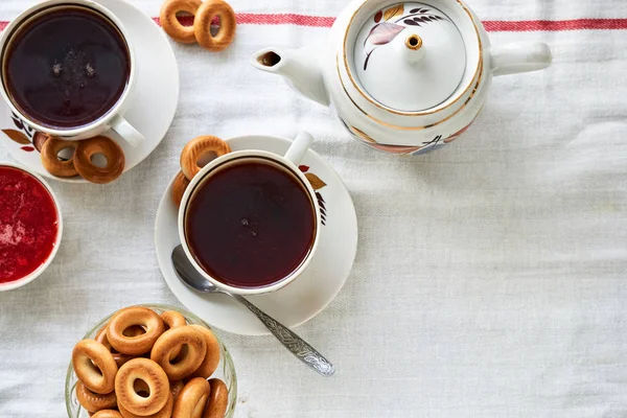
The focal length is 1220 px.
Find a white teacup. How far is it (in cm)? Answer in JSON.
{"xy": [276, 161], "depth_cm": 82.1}
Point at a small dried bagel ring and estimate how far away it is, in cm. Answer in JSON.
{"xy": [128, 323], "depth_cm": 81.0}
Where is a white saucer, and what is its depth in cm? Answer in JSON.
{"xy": [301, 288], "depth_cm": 87.4}
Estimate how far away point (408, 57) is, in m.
0.761
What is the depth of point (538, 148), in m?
0.917
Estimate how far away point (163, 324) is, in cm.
81.7
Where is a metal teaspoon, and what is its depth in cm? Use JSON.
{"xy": [268, 320], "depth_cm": 85.7}
